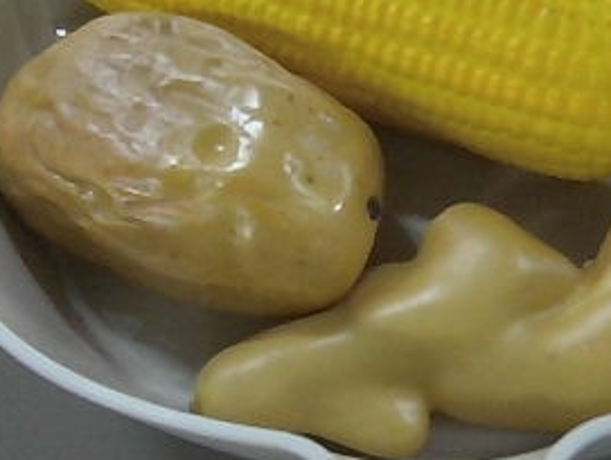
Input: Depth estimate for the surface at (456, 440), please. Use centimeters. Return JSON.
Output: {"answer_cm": 22.5}
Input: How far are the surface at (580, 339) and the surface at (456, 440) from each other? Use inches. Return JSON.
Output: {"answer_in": 1.5}
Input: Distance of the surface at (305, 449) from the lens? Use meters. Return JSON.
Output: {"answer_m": 0.179}
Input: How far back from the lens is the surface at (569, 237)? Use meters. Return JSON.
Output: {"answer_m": 0.249}
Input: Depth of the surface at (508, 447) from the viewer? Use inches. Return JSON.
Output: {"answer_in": 8.7}
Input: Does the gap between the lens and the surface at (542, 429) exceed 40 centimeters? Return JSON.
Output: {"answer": false}
